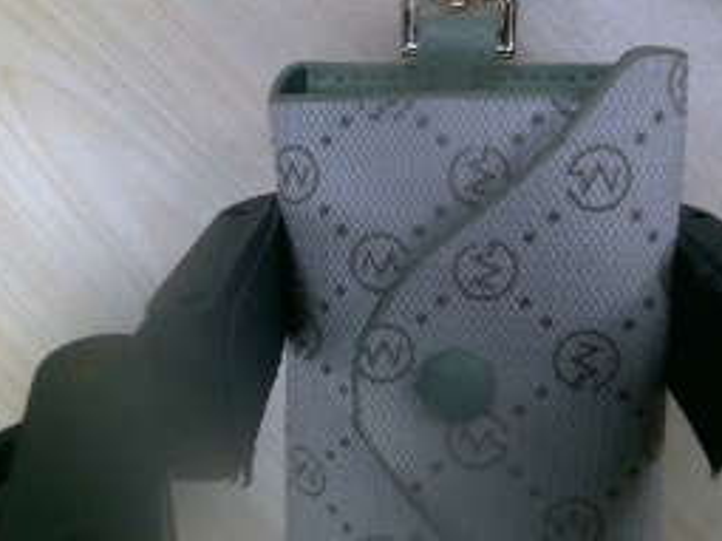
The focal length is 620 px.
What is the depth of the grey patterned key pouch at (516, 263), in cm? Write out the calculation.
Real size ≈ 4.6 cm
Opposite edges: (295, 263), (666, 263)
Apparent size = 666 - 295 = 371 px
Distance from the camera = focal length · real size / apparent size = 620 · 4.6 / 371 = 7.7 cm
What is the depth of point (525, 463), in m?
0.074
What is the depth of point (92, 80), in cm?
13.0
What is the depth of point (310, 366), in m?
0.083
